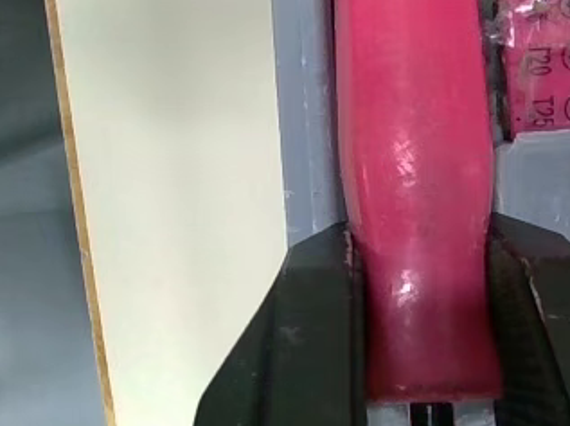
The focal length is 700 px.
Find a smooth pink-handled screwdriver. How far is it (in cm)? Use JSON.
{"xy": [409, 164], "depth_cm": 8.9}
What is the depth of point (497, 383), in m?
0.085
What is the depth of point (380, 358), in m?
0.085
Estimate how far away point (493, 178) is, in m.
0.097
